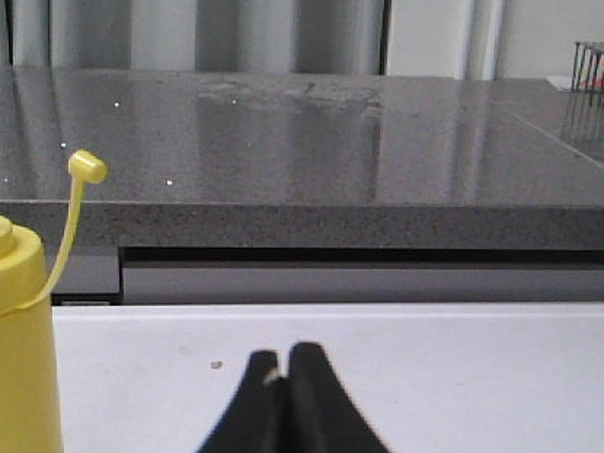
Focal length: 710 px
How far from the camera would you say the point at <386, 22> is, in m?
That's 1.166 m.
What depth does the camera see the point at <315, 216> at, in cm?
Looks like 58.5 cm.
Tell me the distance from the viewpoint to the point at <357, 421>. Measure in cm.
Its depth is about 9.0 cm.
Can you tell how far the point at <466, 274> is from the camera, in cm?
Looks like 63.9 cm.
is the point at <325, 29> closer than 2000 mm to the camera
yep
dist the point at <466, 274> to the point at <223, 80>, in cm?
54.3 cm or so.
